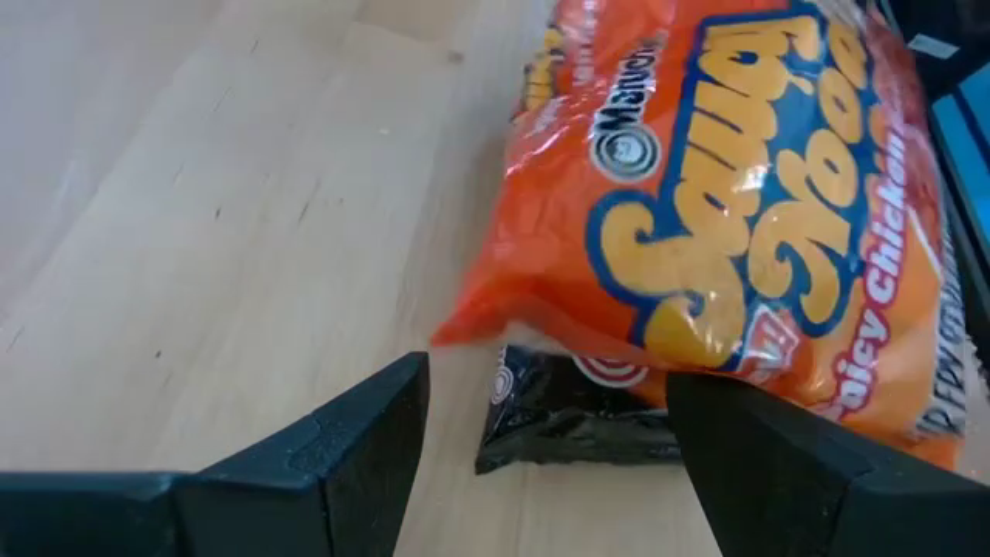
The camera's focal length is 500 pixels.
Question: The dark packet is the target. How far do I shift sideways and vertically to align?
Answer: 0.7 cm to the right; 1.9 cm down

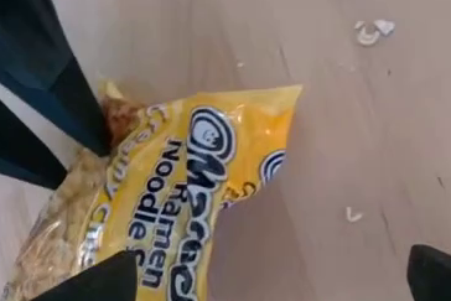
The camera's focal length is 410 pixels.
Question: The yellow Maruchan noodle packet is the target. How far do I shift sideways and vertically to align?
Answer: 2.5 cm to the left; 2.1 cm up

